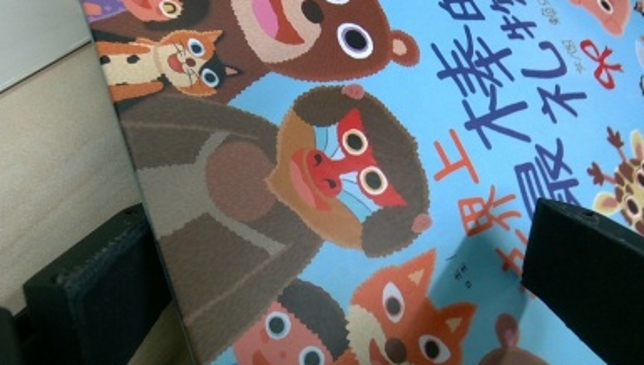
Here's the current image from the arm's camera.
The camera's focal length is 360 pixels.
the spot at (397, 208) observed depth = 89 millimetres
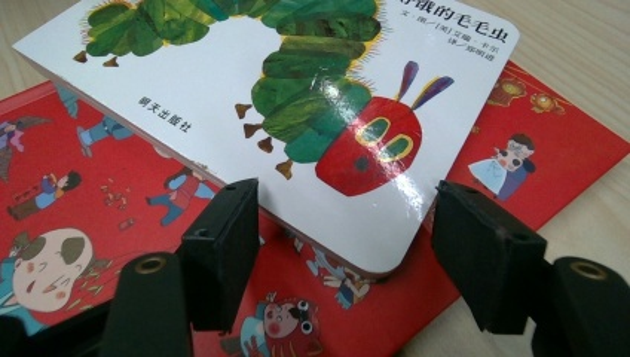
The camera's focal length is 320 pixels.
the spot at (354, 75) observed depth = 114 millimetres
